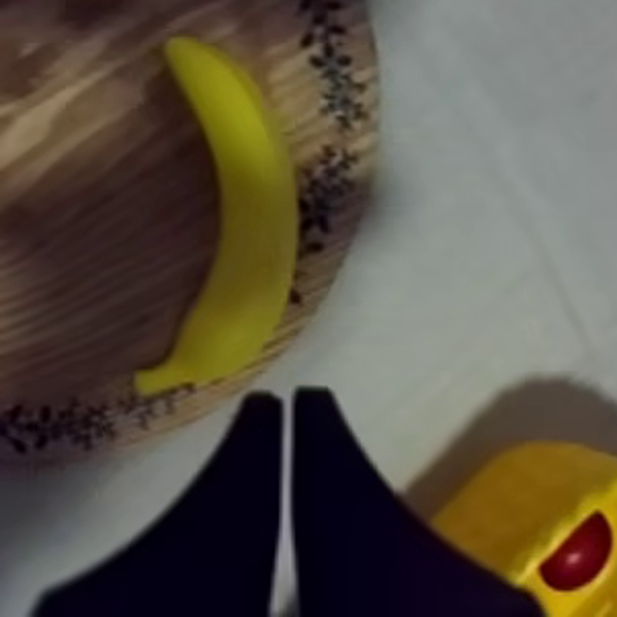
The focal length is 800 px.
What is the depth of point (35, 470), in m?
0.33
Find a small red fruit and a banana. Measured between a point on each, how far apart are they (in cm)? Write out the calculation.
Small red fruit: at (574, 564), depth ≈ 35.6 cm
Banana: at (230, 324), depth ≈ 30.6 cm
Offset in the image plane ≈ 20.6 cm
Depth offset = 35.6 − 30.6 = 5.0 cm
Distance = √(offset in the image plane² + depth offset²) = √(20.6² + 5.0²) = 21.2 cm
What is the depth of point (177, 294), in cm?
33.2
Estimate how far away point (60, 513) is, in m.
0.33
